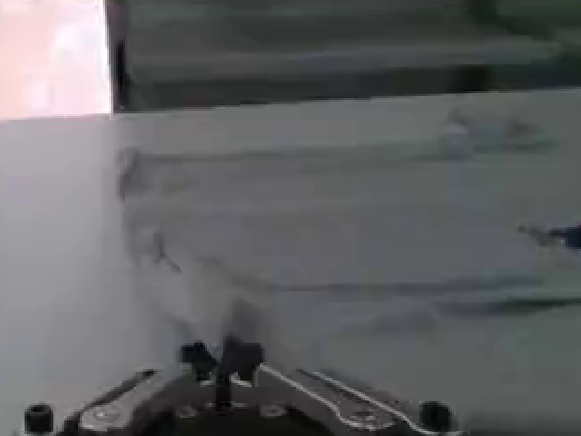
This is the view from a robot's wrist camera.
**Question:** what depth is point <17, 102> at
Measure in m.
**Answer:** 1.63 meters.

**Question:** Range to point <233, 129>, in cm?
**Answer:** 58 centimeters.

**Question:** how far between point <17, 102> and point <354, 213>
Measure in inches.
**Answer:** 59 inches.

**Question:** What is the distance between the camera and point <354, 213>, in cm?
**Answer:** 43 centimeters.

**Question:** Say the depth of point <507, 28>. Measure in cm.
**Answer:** 152 centimeters.

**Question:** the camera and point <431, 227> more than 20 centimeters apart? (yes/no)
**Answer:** Yes.

